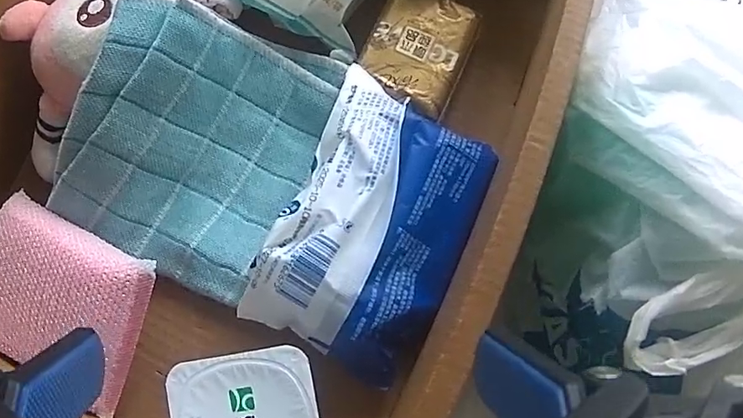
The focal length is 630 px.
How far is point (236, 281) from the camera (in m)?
0.333
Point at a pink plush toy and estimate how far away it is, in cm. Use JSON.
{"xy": [70, 21], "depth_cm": 31.8}
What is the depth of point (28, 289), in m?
0.319
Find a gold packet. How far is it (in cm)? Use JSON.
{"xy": [422, 46], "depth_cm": 34.4}
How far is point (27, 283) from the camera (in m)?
0.319
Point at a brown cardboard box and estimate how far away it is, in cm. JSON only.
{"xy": [560, 87], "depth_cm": 23.0}
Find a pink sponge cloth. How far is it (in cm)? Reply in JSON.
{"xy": [56, 289], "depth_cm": 31.3}
